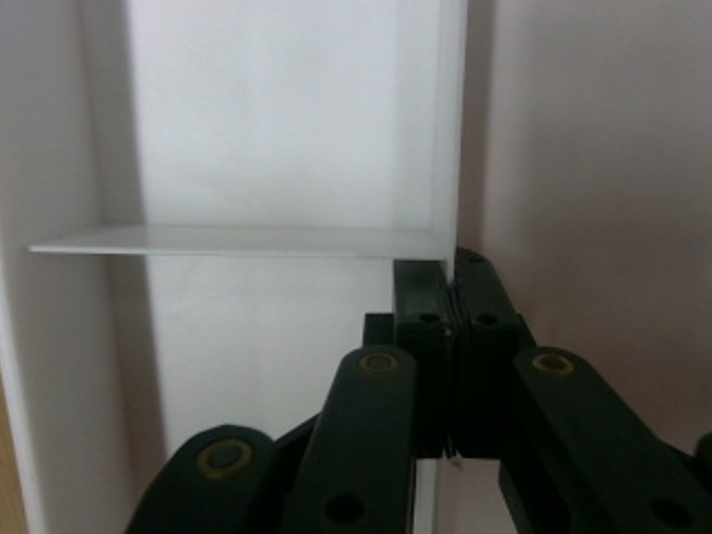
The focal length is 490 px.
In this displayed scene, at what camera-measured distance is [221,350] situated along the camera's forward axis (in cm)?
19.0

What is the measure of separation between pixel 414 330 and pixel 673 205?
0.131 m

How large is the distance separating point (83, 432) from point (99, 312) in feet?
0.140

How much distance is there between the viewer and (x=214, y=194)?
178 millimetres

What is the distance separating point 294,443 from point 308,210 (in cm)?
11.5

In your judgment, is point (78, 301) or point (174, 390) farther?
point (174, 390)

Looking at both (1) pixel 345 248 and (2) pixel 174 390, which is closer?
(1) pixel 345 248

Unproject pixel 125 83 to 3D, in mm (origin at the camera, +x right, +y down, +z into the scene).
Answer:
(-80, -64, 174)

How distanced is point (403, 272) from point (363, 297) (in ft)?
0.184

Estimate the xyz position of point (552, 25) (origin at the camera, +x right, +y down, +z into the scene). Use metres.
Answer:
(0.064, -0.079, 0.153)

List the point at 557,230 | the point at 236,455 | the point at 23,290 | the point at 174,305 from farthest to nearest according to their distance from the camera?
the point at 174,305, the point at 557,230, the point at 23,290, the point at 236,455

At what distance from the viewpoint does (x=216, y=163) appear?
0.578ft

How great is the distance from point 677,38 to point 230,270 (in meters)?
0.172

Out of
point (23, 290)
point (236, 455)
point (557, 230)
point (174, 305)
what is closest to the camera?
point (236, 455)

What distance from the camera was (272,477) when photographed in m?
0.060

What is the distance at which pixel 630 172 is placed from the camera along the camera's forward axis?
161 millimetres

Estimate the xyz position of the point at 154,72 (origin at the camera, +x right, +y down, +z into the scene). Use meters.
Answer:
(-0.070, -0.068, 0.172)

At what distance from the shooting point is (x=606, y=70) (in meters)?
0.155

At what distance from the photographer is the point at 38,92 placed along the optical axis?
0.149m

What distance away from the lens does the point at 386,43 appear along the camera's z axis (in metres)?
0.161

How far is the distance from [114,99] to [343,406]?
0.157 m

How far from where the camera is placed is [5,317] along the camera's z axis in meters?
0.135

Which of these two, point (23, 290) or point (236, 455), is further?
point (23, 290)
